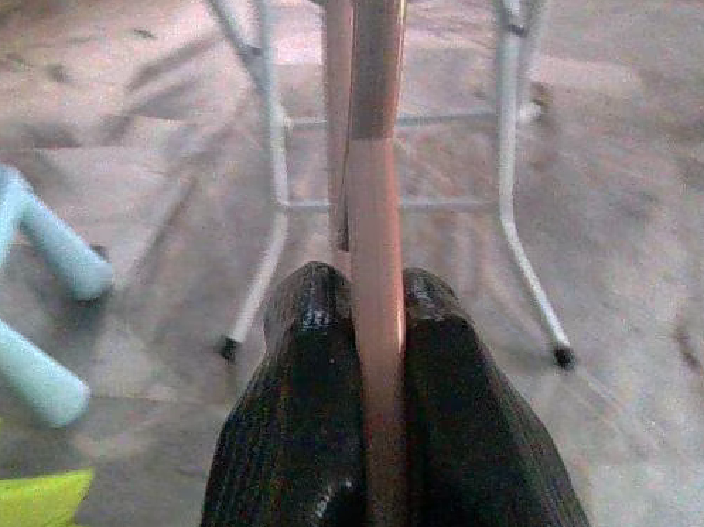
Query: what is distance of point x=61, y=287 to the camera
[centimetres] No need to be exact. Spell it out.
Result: One hundred five centimetres.
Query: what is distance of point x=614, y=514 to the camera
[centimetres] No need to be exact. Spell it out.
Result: Seventy-two centimetres.
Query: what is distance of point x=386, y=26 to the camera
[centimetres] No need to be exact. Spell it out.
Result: Seven centimetres.
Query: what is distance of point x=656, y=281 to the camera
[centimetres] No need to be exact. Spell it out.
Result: Ninety-two centimetres.
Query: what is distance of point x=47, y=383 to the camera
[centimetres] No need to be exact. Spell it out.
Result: Eighty-two centimetres.
